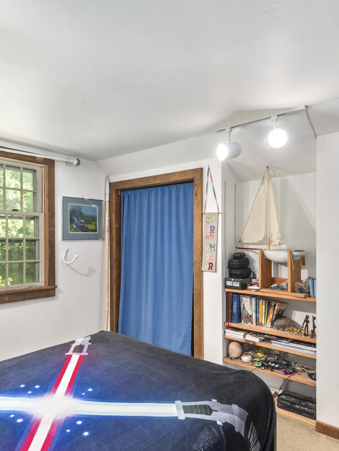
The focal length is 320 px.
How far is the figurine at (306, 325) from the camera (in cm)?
226.5
